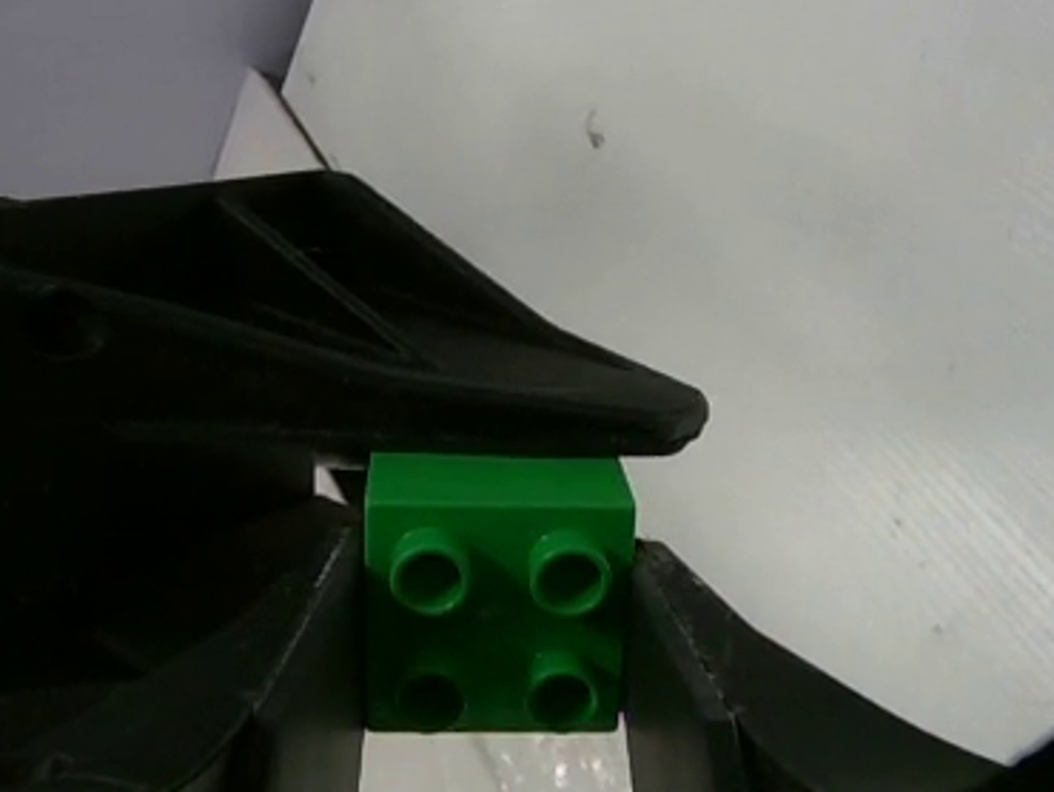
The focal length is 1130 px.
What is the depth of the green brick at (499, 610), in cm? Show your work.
Actual size ~ 3.2 cm
Edge pixels: (499, 460), (499, 727)
Size in the image = 727 - 460 = 267 px
Distance from the camera = focal length * actual size / size in the image = 1130 * 3.2 / 267 = 13.5 cm
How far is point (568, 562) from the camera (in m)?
0.129
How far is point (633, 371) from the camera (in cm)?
14.0
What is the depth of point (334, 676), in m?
0.112
